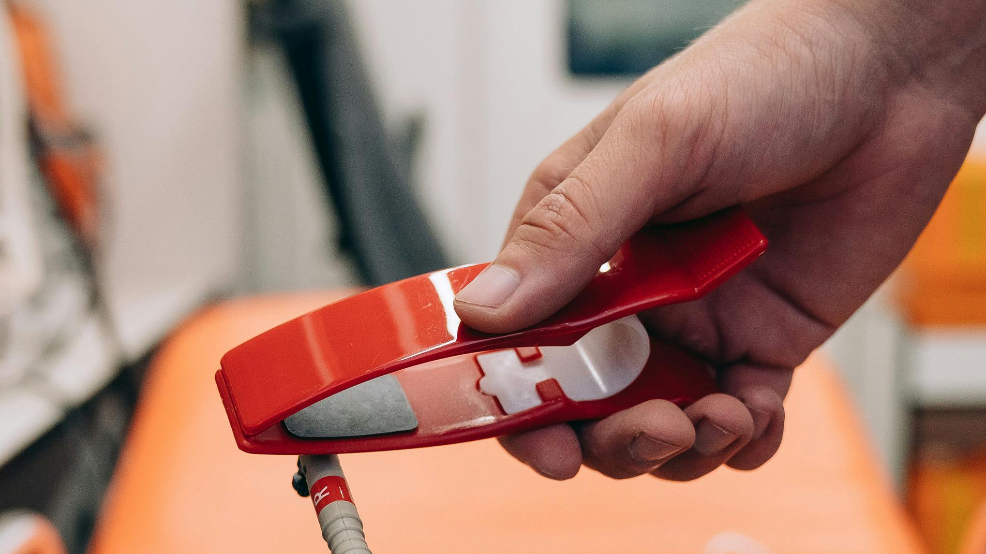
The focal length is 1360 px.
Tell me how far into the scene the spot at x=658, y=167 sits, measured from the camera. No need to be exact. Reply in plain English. 376 millimeters.
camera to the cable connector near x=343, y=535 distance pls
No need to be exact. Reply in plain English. Close to 326 millimeters.
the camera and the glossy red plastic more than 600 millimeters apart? No
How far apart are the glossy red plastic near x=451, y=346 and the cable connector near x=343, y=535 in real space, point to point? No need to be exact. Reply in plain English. approx 61 millimeters
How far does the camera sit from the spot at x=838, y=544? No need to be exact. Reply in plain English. Looks like 733 millimeters.
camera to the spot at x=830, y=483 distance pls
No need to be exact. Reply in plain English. 781 millimeters from the camera.
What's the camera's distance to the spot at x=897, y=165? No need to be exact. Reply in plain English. The spot at x=897, y=165 sits about 448 millimeters away.
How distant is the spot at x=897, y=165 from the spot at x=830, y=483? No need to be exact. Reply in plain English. About 357 millimeters.
